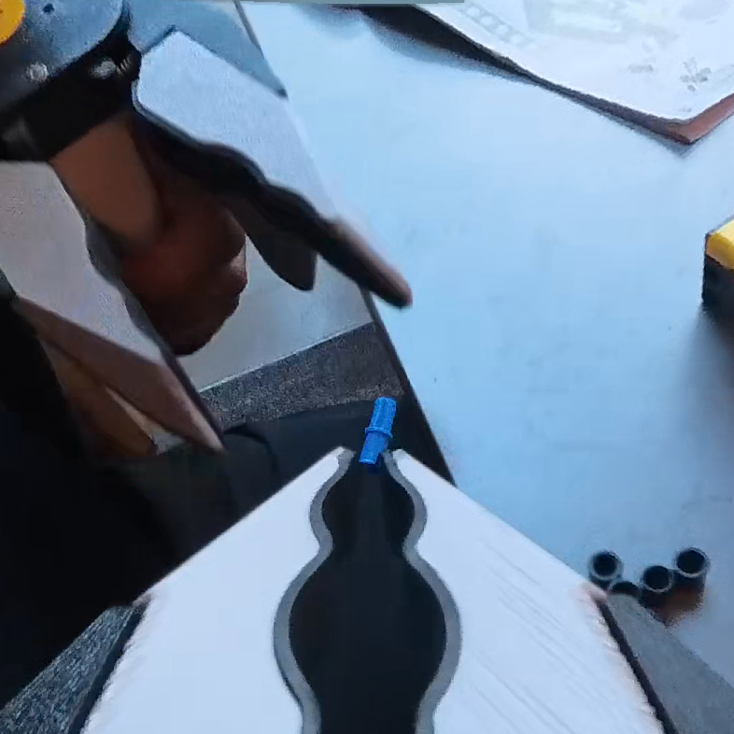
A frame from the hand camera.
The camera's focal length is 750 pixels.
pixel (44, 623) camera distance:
23.0 centimeters.
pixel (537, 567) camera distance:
9.9 centimeters.
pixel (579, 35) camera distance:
31.3 centimeters.
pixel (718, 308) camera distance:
20.9 centimeters.
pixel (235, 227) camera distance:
26.0 centimeters.
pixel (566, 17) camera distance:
32.2 centimeters.
